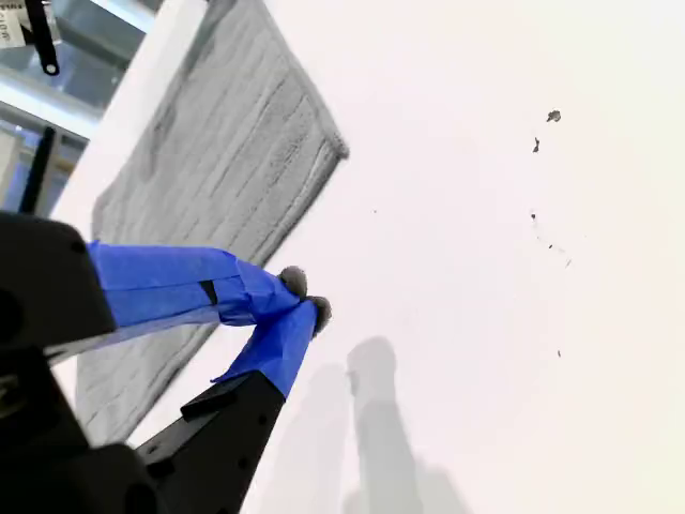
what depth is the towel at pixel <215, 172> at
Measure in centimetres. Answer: Approx. 32.1 centimetres
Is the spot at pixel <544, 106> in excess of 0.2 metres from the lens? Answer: Nope
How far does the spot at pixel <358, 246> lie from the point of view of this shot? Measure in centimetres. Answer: Approx. 18.6 centimetres
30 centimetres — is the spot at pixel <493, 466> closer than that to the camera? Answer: Yep
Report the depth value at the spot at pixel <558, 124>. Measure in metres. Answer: Approx. 0.137 metres
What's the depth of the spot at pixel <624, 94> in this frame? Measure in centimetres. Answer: Approx. 12.5 centimetres
